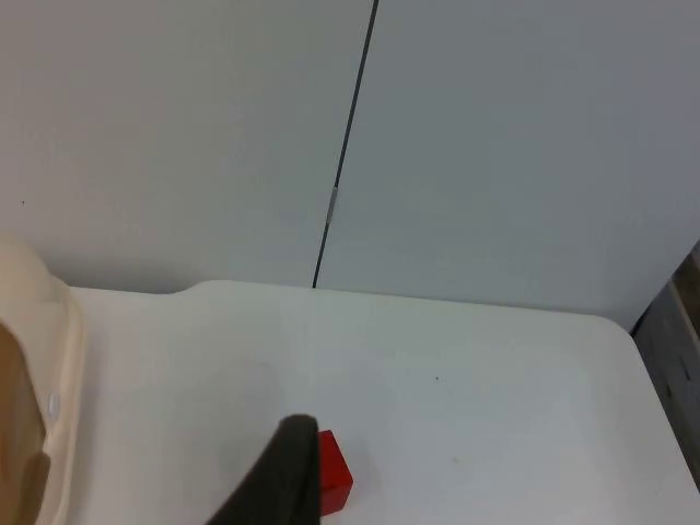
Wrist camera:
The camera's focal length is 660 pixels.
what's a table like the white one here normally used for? It's normally used as a flat surface to put things on or work at.
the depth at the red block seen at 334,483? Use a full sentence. From where the picture was taken, the red block seen at 334,483 is about 525 mm away.
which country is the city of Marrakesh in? Marrakesh is in Morocco.
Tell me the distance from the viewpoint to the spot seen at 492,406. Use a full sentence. The depth of the spot seen at 492,406 is 679 mm.
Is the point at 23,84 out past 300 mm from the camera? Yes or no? yes
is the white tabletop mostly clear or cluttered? The part of the tabletop in view is mostly clear.
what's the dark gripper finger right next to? It's right next to a small red block.
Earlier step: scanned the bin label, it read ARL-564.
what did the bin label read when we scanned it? The bin label read ARL-564.
